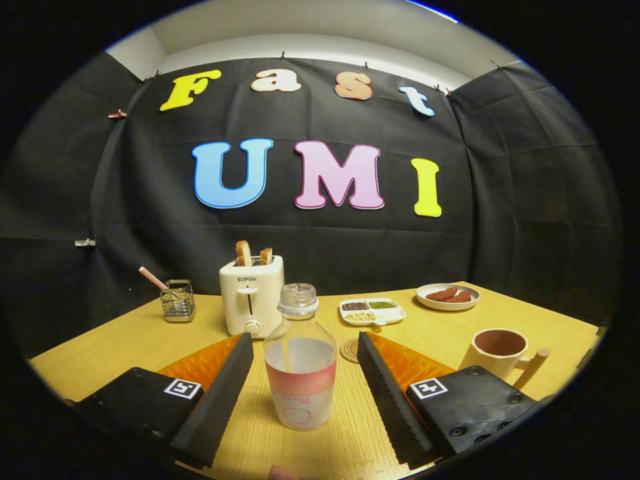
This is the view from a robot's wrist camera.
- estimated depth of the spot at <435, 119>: 97.8 cm
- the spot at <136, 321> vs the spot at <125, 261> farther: the spot at <125, 261>
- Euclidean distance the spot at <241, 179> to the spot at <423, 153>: 85.4 cm
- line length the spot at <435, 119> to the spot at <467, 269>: 101.9 cm
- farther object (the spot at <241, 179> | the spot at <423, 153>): the spot at <423, 153>
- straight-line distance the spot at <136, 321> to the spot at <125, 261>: 39.8 cm
